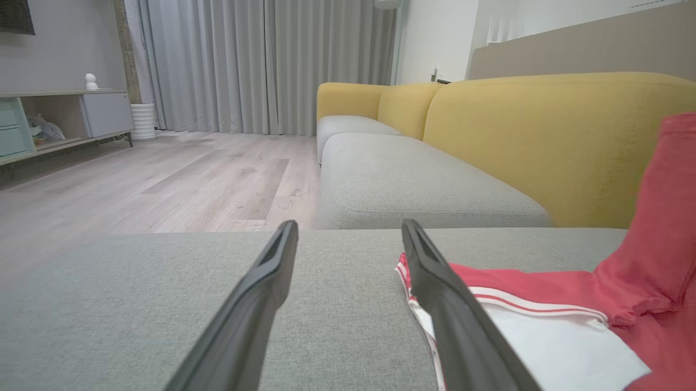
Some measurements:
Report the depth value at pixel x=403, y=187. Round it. 0.65 m
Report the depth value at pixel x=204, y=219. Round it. 1.18 m
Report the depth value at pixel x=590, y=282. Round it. 0.25 m
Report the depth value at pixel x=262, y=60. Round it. 3.16 m
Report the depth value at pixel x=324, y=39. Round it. 3.15 m
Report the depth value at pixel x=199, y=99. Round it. 3.23 m
